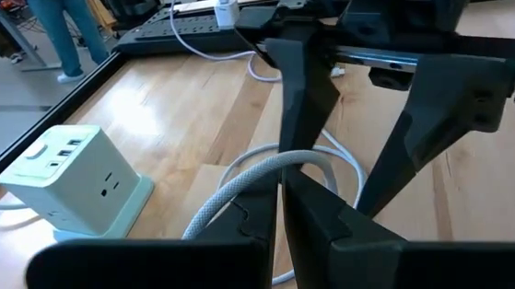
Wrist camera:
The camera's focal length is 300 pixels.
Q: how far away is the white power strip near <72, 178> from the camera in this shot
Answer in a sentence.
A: That's 22.8 centimeters.
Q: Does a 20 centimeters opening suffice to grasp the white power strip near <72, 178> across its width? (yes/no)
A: yes
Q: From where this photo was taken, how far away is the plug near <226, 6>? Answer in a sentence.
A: The plug near <226, 6> sits about 44.5 centimeters away.
